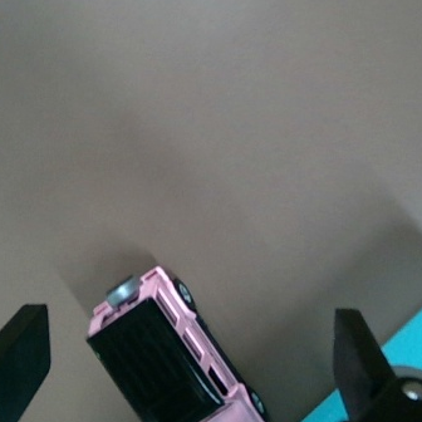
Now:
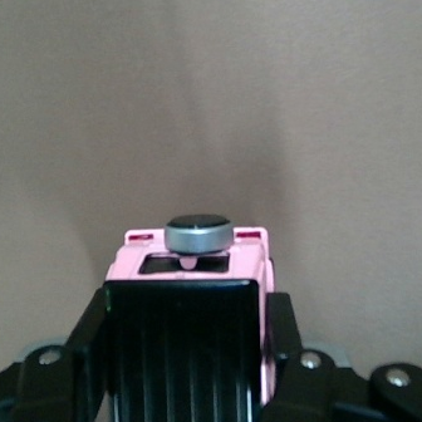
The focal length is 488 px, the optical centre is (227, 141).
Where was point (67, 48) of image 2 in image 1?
[38, 209]
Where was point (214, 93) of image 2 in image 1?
[129, 199]
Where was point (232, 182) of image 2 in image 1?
[161, 243]
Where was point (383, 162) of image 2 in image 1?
[237, 196]
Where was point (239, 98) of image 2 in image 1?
[144, 196]
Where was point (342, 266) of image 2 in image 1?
[240, 263]
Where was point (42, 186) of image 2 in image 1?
[56, 292]
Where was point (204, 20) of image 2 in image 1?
[107, 162]
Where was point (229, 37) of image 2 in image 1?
[124, 165]
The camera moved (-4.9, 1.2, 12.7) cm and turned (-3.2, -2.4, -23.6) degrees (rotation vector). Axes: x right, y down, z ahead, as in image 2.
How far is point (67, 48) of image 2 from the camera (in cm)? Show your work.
Same point in image 1: (38, 209)
Lens distortion: small
Without the rotation = (38, 209) rotated by (3.2, 2.4, 23.6) degrees = (55, 106)
Parallax in y = 106 - 48 = 58 px
Pixels from centre = 106 - 141 = -35 px
Depth = (focal length · move down - pixels from centre · move ahead) / parallax = (488 · 1.2 - (-35) · 12.7) / 58 = (585.6 - (-444.5)) / 58 = 1030.1 / 58 = 17.8 cm
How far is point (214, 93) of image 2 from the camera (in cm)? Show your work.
Same point in image 1: (129, 199)
Lens distortion: small
Without the rotation = (129, 199) rotated by (3.2, 2.4, 23.6) degrees = (140, 133)
Parallax in x = 140 - 214 = -74 px
Pixels from centre = 140 - 227 = -87 px
Depth = (focal length · move right - pixels from centre · move ahead) / parallax = (488 · (-4.9) - (-87) · 12.7) / (-74) = (-2391.2 - (-1104.9)) / (-74) = -1286.3 / (-74) = 17.4 cm
